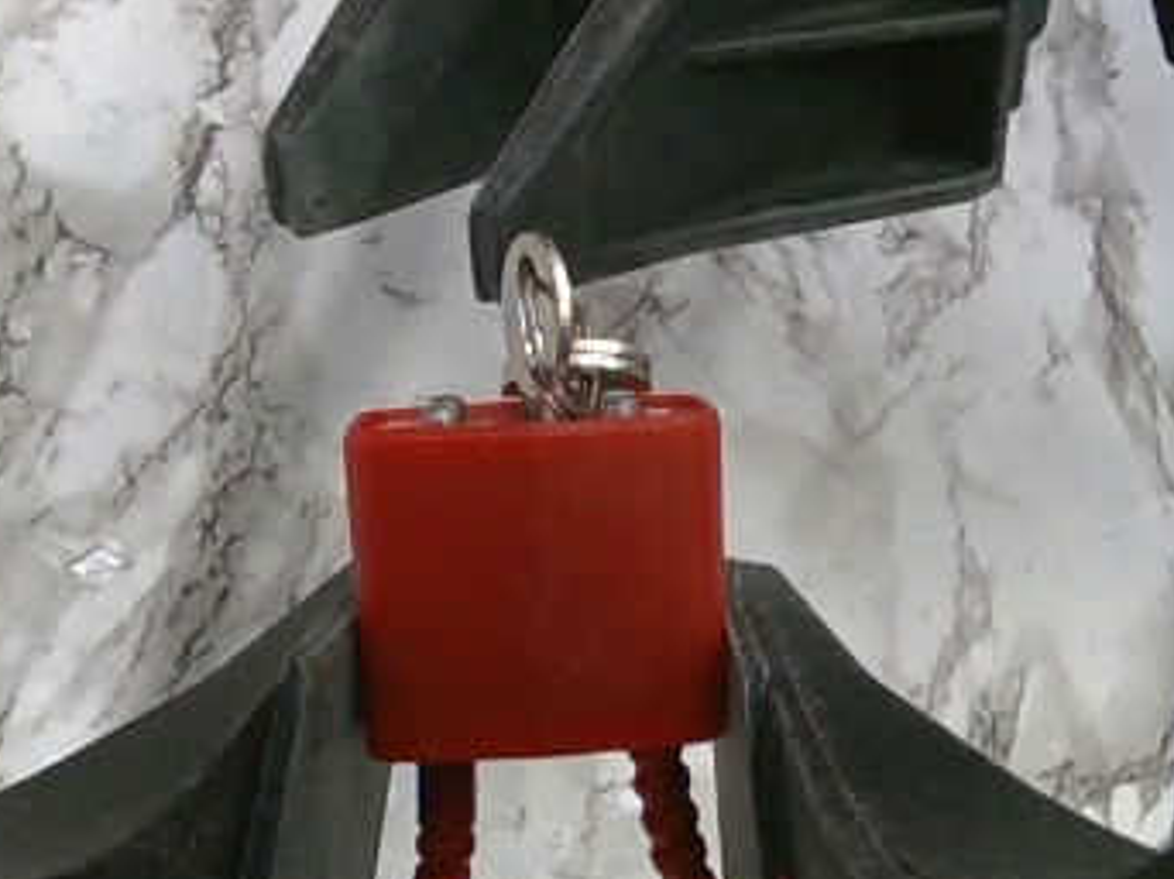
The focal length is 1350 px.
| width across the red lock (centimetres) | 3 |
